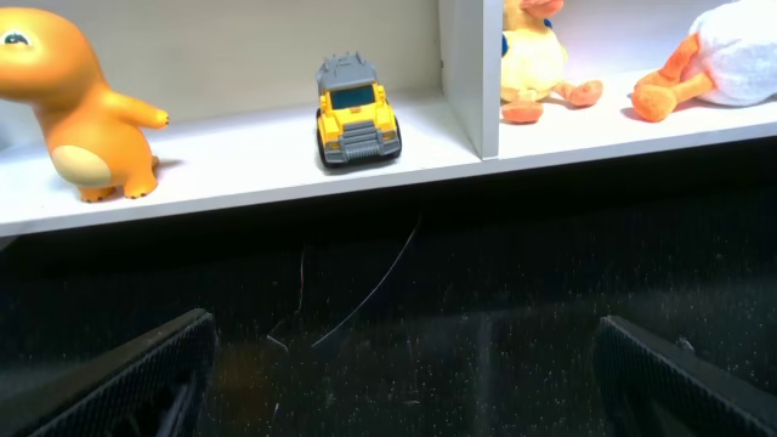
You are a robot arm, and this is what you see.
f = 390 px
1. How far do I shift left or right to line up with the yellow plastic toy truck near x=359, y=134 in meters? Number only. Count left as positive.
0.028
2. What left-right and up-down translation of the end effector aligns it with the orange toy near x=92, y=119, leaving depth alone in meters? Number only. Positive means left and up.
(0.222, 0.013)
3. Tell me the along-axis distance from the gripper's tips to the orange toy near x=92, y=119. Answer in meters. Number only.
0.201
4. Along the gripper's own up/down axis, how far is the yellow plastic toy truck near x=359, y=134 from the gripper's pointing line in meters? Number only. Use signs: + is up.
0.003
